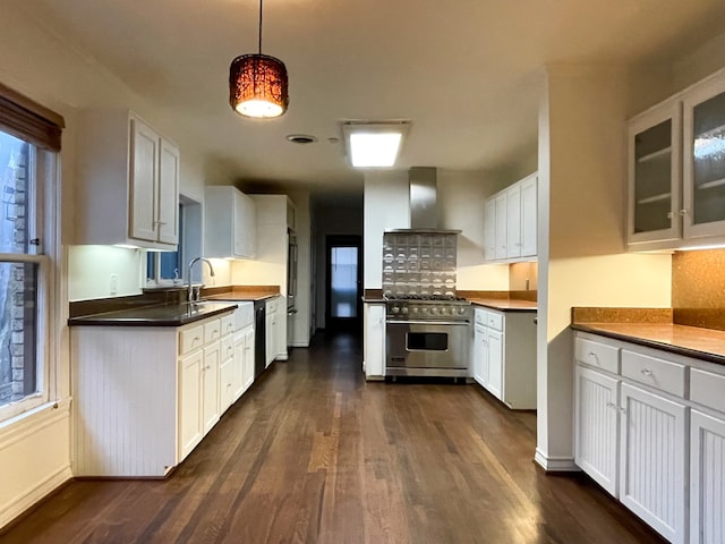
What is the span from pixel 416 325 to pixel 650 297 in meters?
2.52

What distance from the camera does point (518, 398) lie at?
397cm

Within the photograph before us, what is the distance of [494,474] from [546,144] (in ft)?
6.61

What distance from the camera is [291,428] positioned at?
3424 millimetres

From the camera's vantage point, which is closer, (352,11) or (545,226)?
(352,11)

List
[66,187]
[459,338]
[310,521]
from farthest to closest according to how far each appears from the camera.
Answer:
[459,338] > [66,187] > [310,521]

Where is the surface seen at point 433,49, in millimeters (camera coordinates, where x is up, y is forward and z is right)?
(1237, 2518, 393)

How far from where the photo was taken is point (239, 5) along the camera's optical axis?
6.88ft

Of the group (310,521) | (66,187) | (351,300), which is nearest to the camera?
(310,521)

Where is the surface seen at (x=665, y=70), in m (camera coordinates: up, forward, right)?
(1.22, 2.74, 1.83)

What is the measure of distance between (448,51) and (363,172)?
3.15 m

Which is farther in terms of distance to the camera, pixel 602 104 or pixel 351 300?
pixel 351 300

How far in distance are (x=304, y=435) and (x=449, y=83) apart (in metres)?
2.63

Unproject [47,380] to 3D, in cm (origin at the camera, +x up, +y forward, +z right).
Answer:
(-58, 242, -169)

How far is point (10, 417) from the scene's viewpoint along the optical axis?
2.16m

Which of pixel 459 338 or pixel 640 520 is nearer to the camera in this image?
pixel 640 520

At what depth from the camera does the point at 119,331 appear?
258cm

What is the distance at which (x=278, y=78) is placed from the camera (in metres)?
1.80

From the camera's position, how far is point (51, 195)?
2.46 metres

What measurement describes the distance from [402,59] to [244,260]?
12.8ft

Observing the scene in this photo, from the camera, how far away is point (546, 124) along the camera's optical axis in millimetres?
2783

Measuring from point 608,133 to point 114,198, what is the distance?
296 centimetres

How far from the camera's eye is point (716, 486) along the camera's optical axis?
1.66 meters
